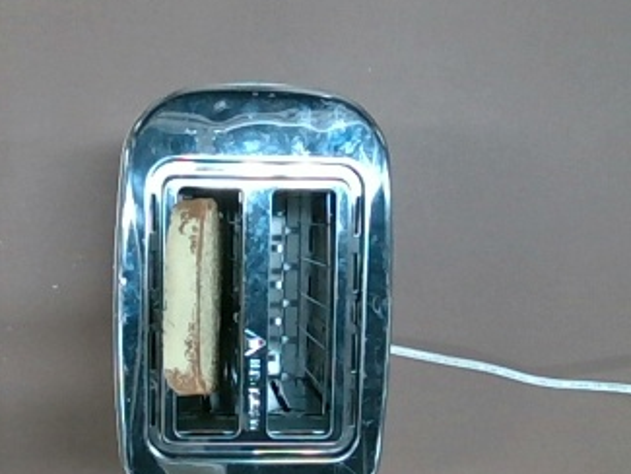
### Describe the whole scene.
A shiny metal toaster with two slots is seen from above. A slice of bread sits in the left slot, while the right slot is empty. A pale cord runs off to the right across a plain grey-brown surface.

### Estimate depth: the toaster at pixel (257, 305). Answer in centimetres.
41.2

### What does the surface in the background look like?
It is a plain, dull grey-brown surface.

